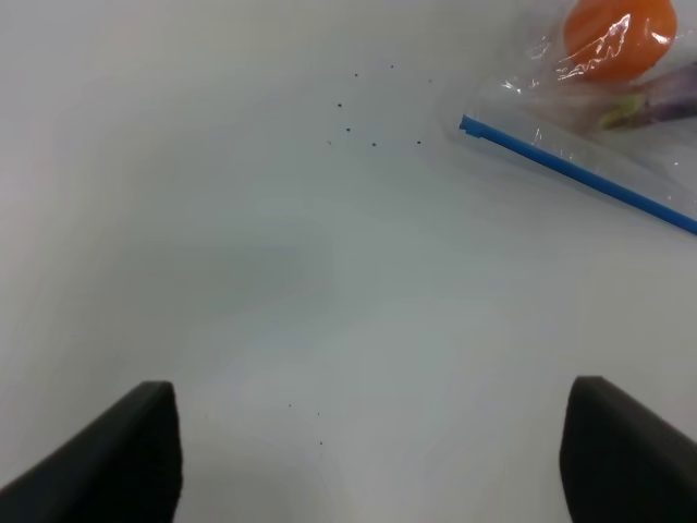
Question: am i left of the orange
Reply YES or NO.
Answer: YES

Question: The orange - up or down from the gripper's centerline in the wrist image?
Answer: Up

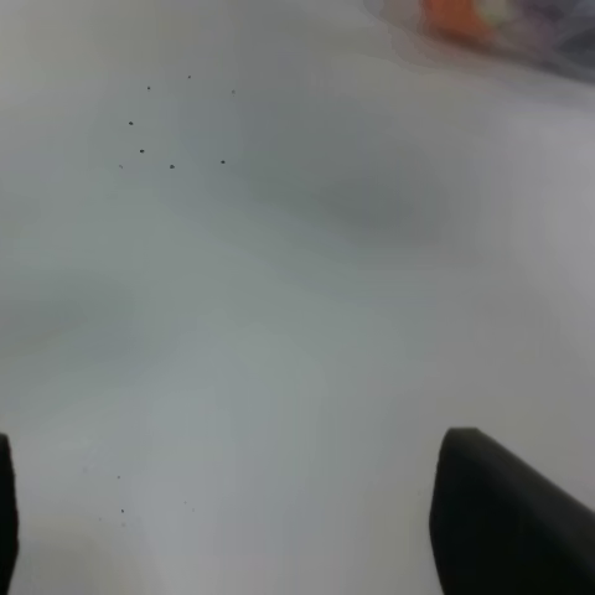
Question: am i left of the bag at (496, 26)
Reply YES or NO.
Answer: YES

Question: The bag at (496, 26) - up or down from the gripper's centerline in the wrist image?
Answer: Up

